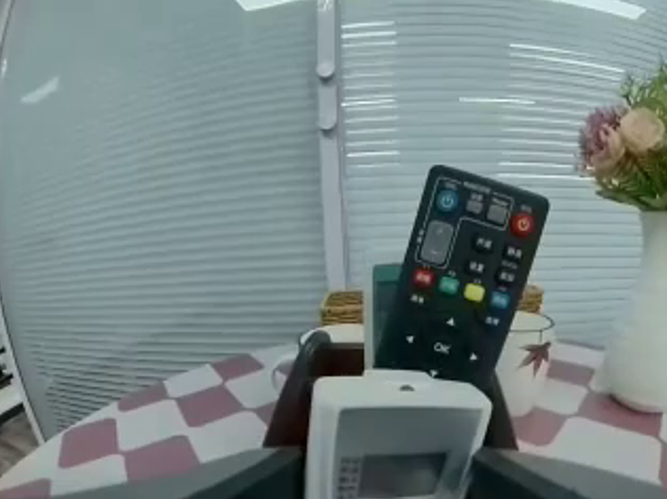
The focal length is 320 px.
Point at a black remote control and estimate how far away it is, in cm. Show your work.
Location: (475, 231)
Edge pixels: (403, 264), (519, 298)
Size in pixels = √((519 − 403)² + (298 − 264)²) = 121 px
Real size ≈ 4.7 cm
Distance = focal length × real size / size in pixels = 320 × 4.7 / 121 = 12.4 cm
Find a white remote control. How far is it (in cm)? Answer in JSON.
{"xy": [397, 440], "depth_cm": 8.3}
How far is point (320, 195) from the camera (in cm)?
55.2
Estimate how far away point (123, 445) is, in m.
0.25
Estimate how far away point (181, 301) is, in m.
0.60
